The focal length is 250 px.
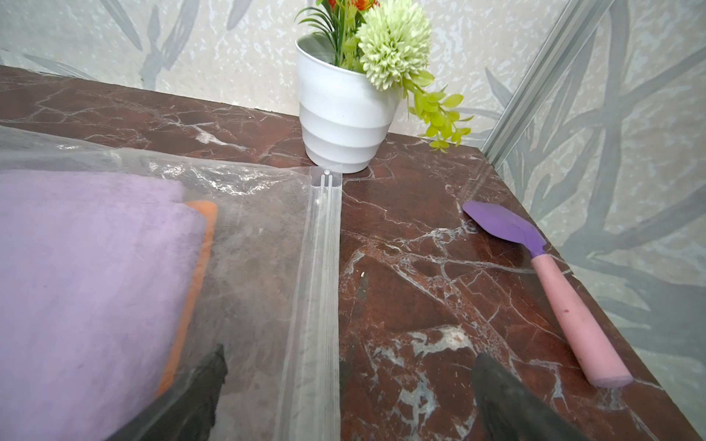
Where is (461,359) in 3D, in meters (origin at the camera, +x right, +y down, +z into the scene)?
(0.088, 0.097, 0.186)

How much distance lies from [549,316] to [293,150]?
0.327 m

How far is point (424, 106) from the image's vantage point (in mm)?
225

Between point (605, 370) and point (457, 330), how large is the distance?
104 mm

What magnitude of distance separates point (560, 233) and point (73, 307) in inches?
19.47

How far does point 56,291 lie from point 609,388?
1.188 ft

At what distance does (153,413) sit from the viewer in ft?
0.199

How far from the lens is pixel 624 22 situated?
11.86 inches

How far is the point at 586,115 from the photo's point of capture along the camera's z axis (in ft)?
1.096

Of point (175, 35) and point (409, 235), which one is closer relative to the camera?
point (409, 235)

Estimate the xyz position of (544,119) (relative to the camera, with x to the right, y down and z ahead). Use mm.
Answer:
(318, -152, 393)

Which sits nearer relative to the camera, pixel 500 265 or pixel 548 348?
pixel 548 348

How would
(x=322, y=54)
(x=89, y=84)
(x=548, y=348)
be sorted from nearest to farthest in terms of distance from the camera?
(x=548, y=348) < (x=322, y=54) < (x=89, y=84)

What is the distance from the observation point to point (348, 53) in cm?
22.2

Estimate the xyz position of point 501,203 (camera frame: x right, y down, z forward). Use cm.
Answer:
(21.6, -2.4, 34.1)

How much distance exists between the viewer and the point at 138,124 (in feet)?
0.999

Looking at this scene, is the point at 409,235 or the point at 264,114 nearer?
the point at 409,235

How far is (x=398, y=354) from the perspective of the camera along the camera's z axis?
180 millimetres

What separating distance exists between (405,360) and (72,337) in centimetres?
18.1

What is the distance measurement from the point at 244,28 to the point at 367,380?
430 millimetres

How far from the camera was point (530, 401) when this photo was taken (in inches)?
2.61

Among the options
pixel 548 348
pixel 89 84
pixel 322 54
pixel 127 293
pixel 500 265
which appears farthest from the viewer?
pixel 89 84

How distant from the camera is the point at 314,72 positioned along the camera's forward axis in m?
0.235
